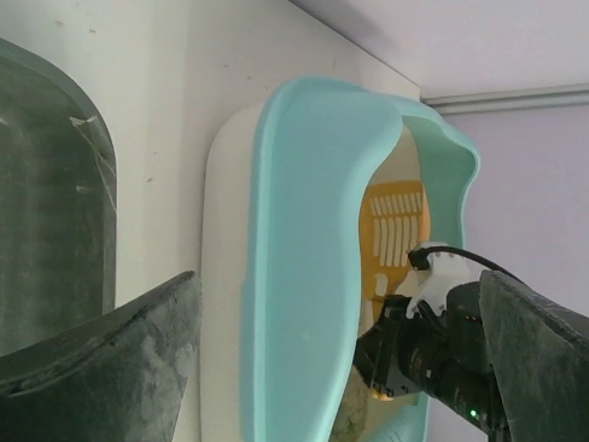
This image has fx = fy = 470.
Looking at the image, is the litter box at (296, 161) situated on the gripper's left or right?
left

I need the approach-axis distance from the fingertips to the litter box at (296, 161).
approximately 18.1 centimeters

